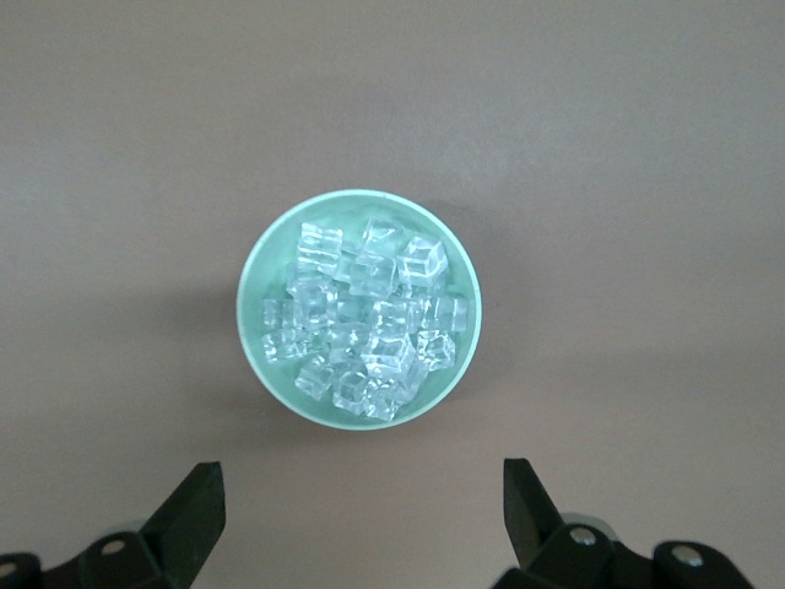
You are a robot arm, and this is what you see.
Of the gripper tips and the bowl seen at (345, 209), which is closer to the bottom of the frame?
The gripper tips.
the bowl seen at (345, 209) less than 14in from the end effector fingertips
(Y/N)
Y.
